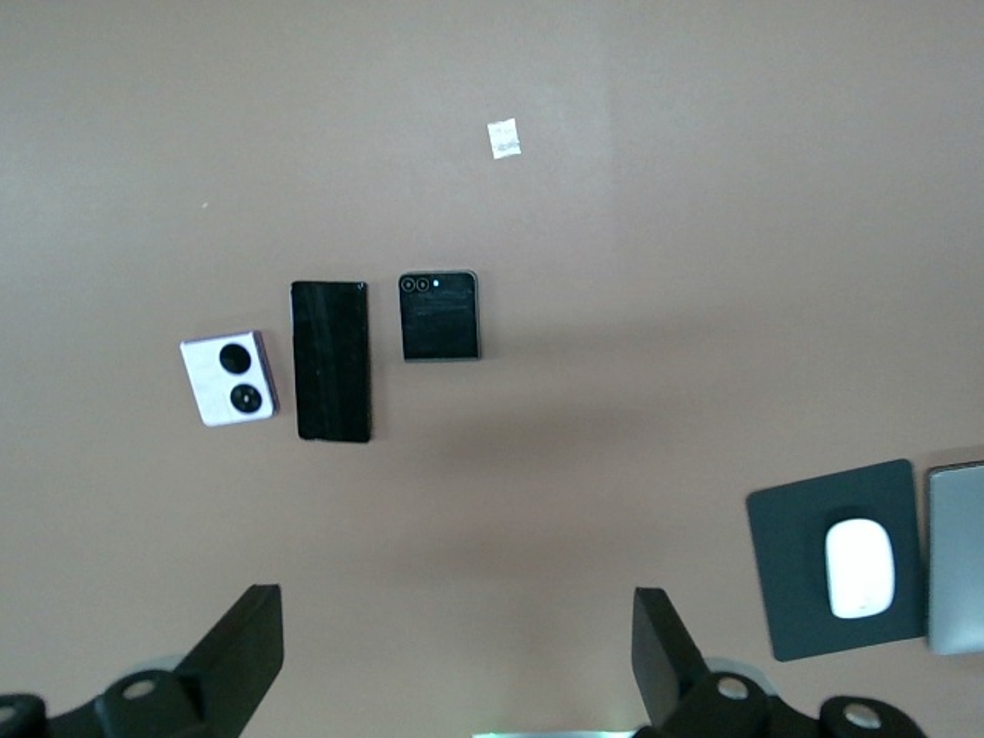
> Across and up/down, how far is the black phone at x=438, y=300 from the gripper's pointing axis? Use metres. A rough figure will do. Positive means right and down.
[-0.04, -0.10]
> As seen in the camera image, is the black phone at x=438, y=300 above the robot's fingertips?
yes
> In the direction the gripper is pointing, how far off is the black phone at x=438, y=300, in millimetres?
398
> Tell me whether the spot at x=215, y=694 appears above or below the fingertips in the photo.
below
